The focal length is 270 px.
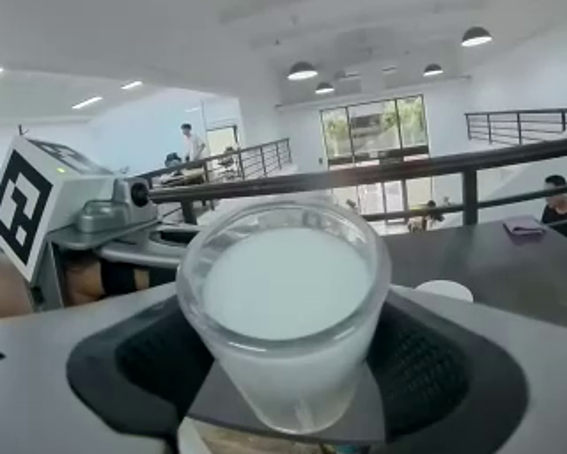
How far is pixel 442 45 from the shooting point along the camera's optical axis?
515.0cm

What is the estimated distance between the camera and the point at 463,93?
19.631 ft

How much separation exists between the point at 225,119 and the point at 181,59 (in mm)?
2447

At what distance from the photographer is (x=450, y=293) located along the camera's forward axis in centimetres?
66.7

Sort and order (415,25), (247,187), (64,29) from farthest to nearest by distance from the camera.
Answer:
(415,25), (64,29), (247,187)

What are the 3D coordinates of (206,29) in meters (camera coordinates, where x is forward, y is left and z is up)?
(3.675, 1.403, 3.308)

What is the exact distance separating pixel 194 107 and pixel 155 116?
1.102 metres

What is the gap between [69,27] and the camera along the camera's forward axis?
5.872ft

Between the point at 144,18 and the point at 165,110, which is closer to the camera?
the point at 144,18

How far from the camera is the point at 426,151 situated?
23.510 feet

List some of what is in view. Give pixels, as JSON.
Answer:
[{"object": "translucent cup", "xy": [284, 316]}]

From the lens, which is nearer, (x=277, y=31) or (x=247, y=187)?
(x=247, y=187)

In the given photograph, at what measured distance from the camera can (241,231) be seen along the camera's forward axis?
8.5 cm

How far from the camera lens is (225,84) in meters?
4.656

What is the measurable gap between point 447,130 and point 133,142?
869.8cm

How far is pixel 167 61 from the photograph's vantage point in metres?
3.170

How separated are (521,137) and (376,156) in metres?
4.184

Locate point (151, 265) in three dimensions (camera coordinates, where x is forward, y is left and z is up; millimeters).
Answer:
(154, 77, -25)
